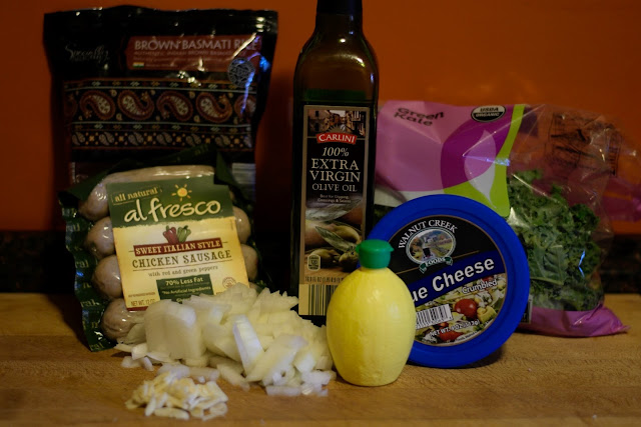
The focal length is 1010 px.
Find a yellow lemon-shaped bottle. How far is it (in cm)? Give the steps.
Position in the image: (371, 320)
Opposite edges: (368, 385), (375, 239)
Size in the image = sqrt((375 - 368)^2 + (385 - 239)^2) = 146 px
Physical size: about 10.0 cm
Distance from the camera = focal length * physical size / size in the image = 1010 * 10.0 / 146 = 69.2 cm
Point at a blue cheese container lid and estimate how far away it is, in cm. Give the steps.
Position in the image: (456, 277)
Opposite edges: (432, 195), (482, 357)
Size in the image = sqrt((482 - 432)^2 + (357 - 195)^2) = 170 px
Physical size: about 12.5 cm
Distance from the camera = focal length * physical size / size in the image = 1010 * 12.5 / 170 = 74.3 cm
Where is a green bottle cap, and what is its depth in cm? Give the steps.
Position in the image: (374, 253)
Opposite edges: (357, 252), (391, 254)
Size in the image = sqrt((391 - 357)^2 + (254 - 252)^2) = 34 px
Physical size: about 2.3 cm
Distance from the camera = focal length * physical size / size in the image = 1010 * 2.3 / 34 = 68.3 cm
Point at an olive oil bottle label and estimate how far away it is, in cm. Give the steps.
Position in the image: (331, 199)
Opposite edges: (318, 315), (341, 107)
Size in the image = sqrt((341 - 318)^2 + (315 - 107)^2) = 209 px
Physical size: about 16.0 cm
Distance from the camera = focal length * physical size / size in the image = 1010 * 16.0 / 209 = 77.3 cm
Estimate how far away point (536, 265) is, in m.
0.787
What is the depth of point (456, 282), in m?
0.740
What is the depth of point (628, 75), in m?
0.891
